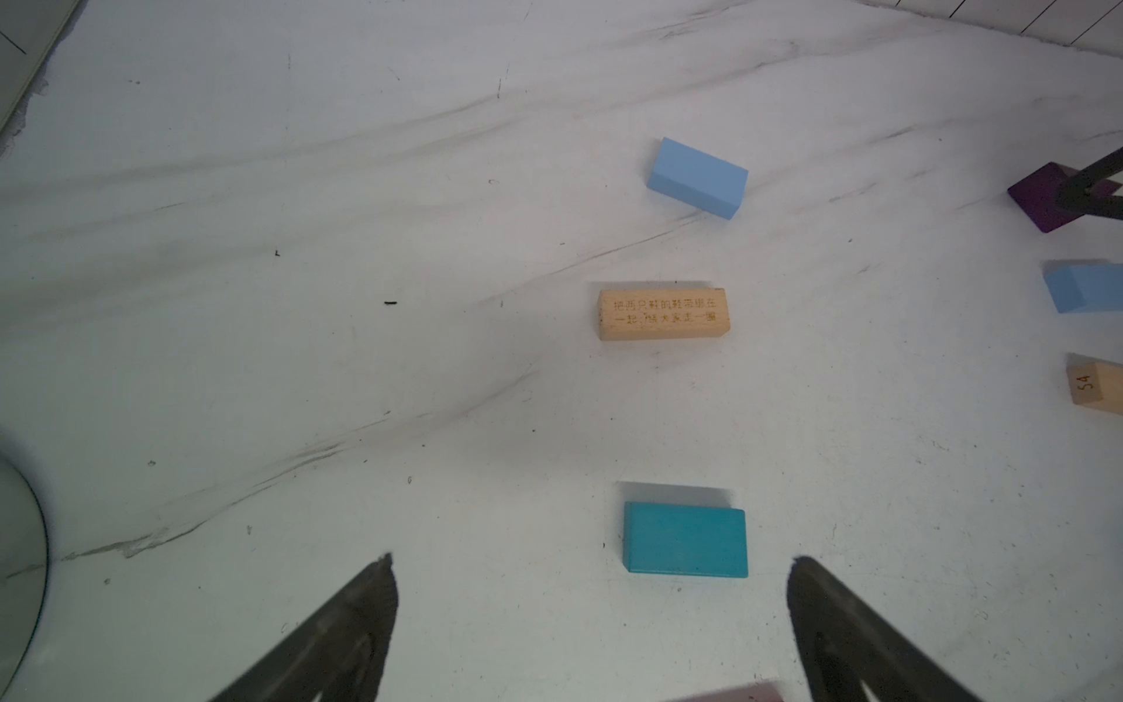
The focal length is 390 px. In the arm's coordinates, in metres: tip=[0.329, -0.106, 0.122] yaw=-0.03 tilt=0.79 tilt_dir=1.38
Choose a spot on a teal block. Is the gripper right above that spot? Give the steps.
Teal block: at (685, 540)
Going straight down, the gripper lands at: (538, 526)
Offset right in the picture: about 0.070 m
Offset up in the picture: about -0.006 m
Picture right, in the arm's axes = (cos(yaw), sin(yaw)) = (cos(-0.03), sin(-0.03)) = (1.000, -0.030)
Picture up, in the arm's axes = (-sin(yaw), cos(yaw)) = (0.030, 1.000)
Move = offset right * picture right + offset up * picture up = 0.070 * (1.000, -0.030) + (-0.006) * (0.030, 1.000) = (0.070, -0.008) m
Goal = tip + move = (0.329, -0.106) + (0.070, -0.008) = (0.399, -0.114) m
Length of the move = sqrt(0.070^2 + (-0.008)^2) = 0.070 m
Lined up (within 0.02 m)? 0.070 >= 0.02, so no
